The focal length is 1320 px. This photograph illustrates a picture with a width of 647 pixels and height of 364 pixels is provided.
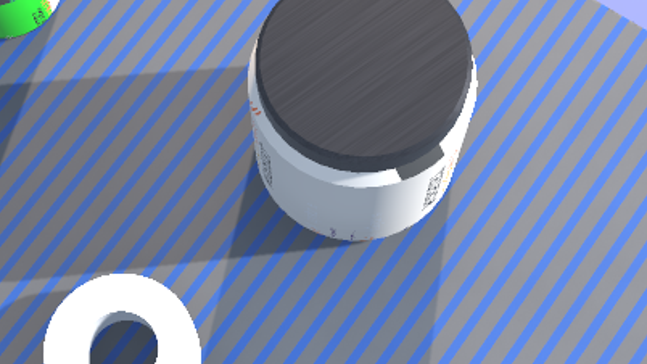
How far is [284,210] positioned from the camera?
0.568 meters

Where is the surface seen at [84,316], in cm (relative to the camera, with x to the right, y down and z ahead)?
(-9.9, 5.6, 54.2)

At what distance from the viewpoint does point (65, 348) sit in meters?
0.538

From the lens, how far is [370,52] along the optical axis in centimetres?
48.8

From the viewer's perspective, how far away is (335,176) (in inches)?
19.38

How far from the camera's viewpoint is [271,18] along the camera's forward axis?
492 mm

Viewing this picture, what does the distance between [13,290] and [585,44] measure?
0.904ft

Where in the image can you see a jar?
(361, 100)

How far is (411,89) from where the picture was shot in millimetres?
484

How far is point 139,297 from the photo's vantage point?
54.5cm

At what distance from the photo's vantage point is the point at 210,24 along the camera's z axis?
1.977 feet

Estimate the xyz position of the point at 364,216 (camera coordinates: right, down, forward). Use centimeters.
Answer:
(1.6, 1.4, 53.1)
